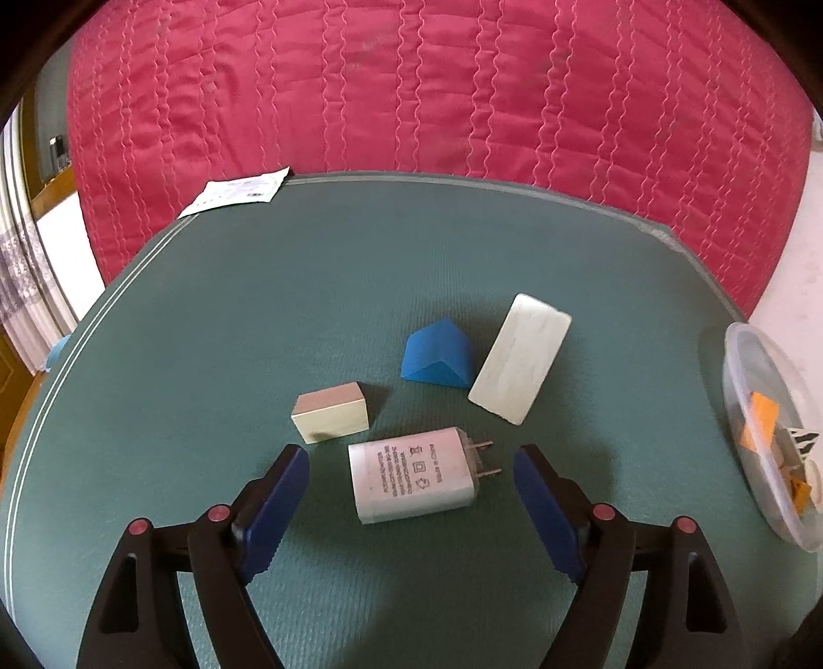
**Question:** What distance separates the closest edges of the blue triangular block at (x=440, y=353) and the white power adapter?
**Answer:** 36 mm.

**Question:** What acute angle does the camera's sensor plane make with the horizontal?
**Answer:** 45°.

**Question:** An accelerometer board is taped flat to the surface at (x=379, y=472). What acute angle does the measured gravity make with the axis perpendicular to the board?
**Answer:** 1°.

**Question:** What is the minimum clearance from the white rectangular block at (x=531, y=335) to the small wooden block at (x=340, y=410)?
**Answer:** 50 mm.

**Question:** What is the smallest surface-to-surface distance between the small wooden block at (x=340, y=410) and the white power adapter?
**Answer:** 17 mm.

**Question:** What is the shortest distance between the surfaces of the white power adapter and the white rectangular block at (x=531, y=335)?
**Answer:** 32 mm.

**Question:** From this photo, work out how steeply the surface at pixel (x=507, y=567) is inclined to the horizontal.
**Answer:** 0°.

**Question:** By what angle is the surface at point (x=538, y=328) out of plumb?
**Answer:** 46°.

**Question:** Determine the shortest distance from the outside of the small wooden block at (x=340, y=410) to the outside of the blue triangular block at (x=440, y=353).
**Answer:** 27 mm.

